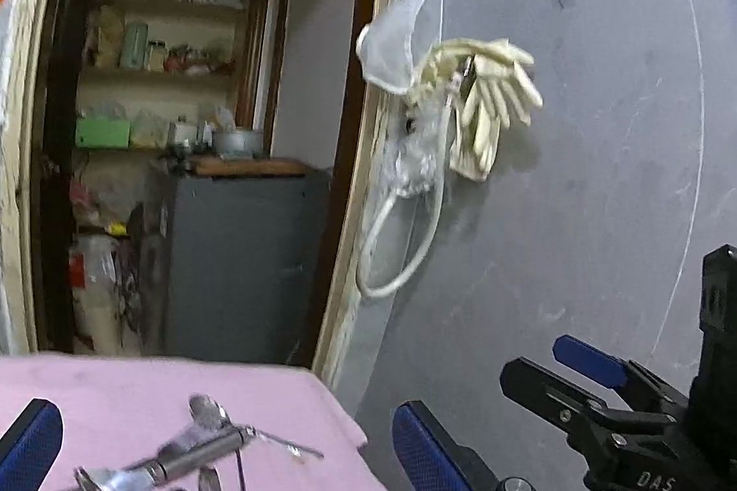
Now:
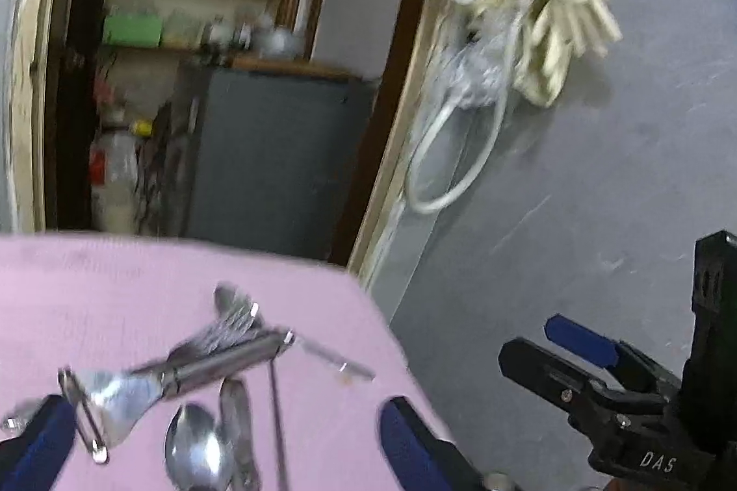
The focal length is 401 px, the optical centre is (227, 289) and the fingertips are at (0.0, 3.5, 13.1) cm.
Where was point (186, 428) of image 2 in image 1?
out of view
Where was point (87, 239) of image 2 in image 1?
[83, 360]
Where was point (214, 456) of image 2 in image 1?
out of view
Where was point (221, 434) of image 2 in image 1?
out of view
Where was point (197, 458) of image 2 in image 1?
out of view
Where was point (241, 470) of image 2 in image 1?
out of view
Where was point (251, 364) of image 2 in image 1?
[222, 455]
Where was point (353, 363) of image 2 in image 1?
[305, 447]
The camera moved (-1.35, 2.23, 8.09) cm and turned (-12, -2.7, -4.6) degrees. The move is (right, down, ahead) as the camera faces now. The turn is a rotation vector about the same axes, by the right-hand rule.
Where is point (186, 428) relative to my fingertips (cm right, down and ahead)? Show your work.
In image 1: out of view, so can't triangulate
Estimated depth: about 20.6 cm
Right of the camera: about -2.3 cm
Down from the camera: about 7.5 cm
Offset = (right, down, depth) - fingertips = (-2.3, 7.5, 20.6) - (0.0, 3.5, 13.1) = (-2.3, 4.0, 7.5) cm
If I closed now, would that point be between the fingertips? no
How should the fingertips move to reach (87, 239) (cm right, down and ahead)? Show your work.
In image 1: (83, 360)
Lens distortion: too large to triangulate
Estimated depth: about 34.0 cm
Right of the camera: about -12.5 cm
Down from the camera: about -4.5 cm
Offset = (right, down, depth) - fingertips = (-12.5, -4.5, 34.0) - (0.0, 3.5, 13.1) = (-12.5, -8.0, 20.9) cm
If I closed now, would that point be between the fingertips? no
